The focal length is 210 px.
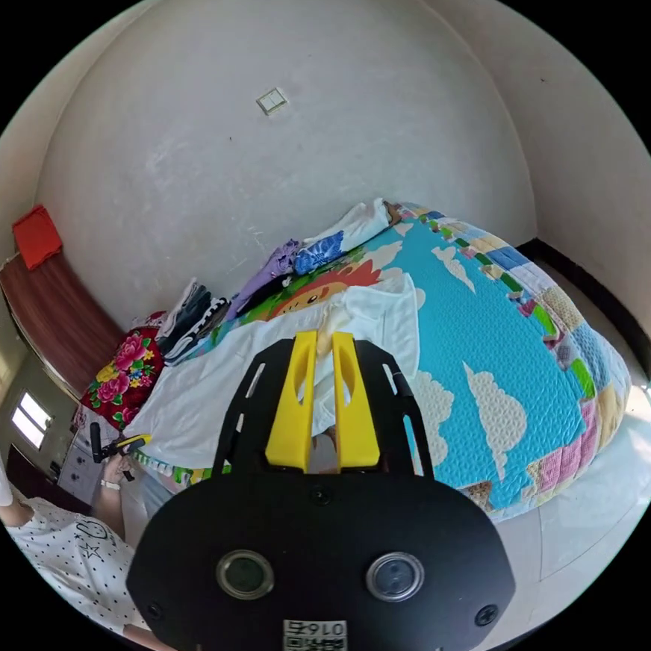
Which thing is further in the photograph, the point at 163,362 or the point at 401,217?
the point at 163,362

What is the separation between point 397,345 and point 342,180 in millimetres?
1132

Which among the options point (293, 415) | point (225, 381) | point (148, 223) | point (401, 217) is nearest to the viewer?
point (293, 415)

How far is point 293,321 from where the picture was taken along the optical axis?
0.528m

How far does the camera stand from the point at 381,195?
110.0 centimetres

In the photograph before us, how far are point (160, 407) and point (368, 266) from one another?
1111 millimetres

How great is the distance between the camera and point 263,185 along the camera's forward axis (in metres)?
1.066

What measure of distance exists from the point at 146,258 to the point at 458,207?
2335 mm

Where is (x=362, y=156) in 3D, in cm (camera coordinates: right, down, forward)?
(21.3, -95.9, 96.1)

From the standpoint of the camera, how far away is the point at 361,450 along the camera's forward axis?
0.195ft

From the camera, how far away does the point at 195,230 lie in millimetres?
1205

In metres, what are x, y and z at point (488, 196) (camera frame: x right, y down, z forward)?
(1.106, -0.879, 1.008)

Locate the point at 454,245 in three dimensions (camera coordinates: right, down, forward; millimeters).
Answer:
(336, -209, 467)

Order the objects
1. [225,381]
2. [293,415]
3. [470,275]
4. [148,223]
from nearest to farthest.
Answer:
[293,415] < [470,275] < [225,381] < [148,223]

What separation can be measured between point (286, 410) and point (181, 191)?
1626 millimetres

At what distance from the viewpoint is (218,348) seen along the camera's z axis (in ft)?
2.278

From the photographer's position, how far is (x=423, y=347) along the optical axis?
32.7cm

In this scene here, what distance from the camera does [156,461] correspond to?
497 mm

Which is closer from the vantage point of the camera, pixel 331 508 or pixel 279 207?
pixel 331 508

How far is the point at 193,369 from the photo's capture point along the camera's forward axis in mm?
843

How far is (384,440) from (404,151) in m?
1.421

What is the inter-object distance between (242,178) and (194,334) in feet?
3.223

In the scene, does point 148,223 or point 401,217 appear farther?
point 148,223
